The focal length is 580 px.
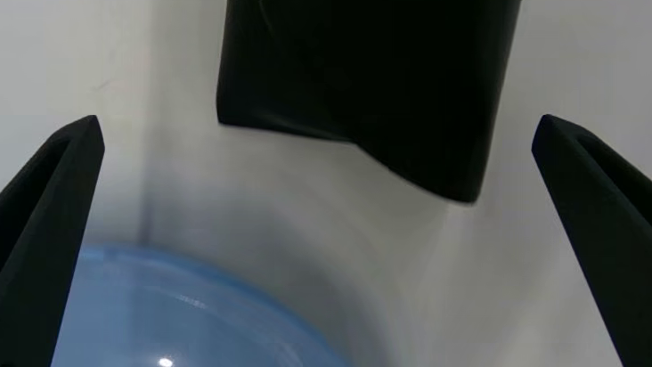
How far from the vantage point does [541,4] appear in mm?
159

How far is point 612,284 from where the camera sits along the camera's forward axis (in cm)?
10.0

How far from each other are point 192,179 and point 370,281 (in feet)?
0.23

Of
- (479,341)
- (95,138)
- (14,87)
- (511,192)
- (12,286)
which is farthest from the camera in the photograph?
(479,341)

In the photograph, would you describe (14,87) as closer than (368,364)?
Yes

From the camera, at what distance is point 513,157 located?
0.591ft

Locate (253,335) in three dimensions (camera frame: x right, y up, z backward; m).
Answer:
(-0.026, -0.053, -0.202)

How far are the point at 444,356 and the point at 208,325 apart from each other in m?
0.09

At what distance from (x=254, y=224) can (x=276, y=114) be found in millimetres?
45

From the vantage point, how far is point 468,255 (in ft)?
0.64

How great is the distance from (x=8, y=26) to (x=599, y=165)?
6.11 inches

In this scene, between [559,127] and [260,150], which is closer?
[559,127]

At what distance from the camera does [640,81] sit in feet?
0.56

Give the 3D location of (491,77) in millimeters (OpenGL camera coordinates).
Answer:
(36, 23, -128)

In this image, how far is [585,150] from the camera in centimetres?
11.3

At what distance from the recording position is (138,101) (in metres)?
0.17

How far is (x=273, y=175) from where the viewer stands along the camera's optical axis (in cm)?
18.1

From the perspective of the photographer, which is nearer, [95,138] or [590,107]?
[95,138]

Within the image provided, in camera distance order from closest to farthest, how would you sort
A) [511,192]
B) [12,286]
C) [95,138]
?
1. [12,286]
2. [95,138]
3. [511,192]

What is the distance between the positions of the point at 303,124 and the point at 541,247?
92mm

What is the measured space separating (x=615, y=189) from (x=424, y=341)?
12.6cm

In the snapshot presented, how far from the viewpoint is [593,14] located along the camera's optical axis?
0.16 m

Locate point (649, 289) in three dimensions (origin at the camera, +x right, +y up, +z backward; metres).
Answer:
(0.048, -0.016, -0.090)
